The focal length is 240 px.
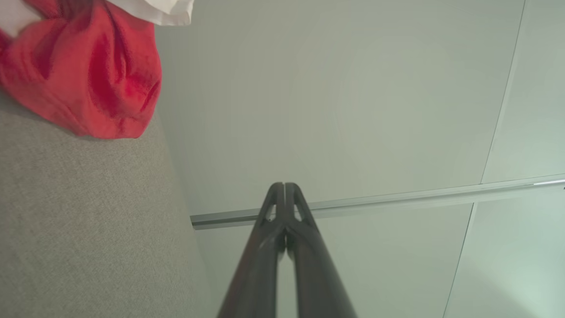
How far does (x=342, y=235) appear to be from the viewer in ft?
2.546

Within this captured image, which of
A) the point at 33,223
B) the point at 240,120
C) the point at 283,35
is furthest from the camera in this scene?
the point at 240,120

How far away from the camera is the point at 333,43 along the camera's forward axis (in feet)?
1.791

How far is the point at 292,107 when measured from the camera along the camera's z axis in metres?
0.607

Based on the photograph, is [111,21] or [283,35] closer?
[111,21]

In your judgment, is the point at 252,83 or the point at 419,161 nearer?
the point at 252,83

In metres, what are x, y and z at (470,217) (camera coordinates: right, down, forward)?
(0.596, 0.185, 0.735)

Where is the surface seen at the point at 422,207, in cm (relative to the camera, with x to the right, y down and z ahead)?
(43.1, 14.9, 72.4)

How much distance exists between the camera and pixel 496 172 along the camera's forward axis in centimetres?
66.4

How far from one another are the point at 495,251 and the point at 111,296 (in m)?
1.088

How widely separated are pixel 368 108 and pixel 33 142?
60.3 cm

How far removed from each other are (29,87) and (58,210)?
8.7 centimetres

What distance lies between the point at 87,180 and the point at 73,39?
11.3 cm

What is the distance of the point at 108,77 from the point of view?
165 mm

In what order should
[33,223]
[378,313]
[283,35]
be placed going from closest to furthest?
[33,223] < [283,35] < [378,313]

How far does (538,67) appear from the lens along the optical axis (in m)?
0.542

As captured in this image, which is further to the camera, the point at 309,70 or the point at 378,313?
the point at 378,313

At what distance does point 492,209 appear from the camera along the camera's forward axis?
2.374 ft

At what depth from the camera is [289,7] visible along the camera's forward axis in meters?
0.519

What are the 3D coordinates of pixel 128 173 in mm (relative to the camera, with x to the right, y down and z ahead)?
(-163, 16, 256)

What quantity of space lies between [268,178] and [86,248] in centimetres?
51.0

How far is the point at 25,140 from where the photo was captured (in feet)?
0.489

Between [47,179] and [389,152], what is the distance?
668 mm
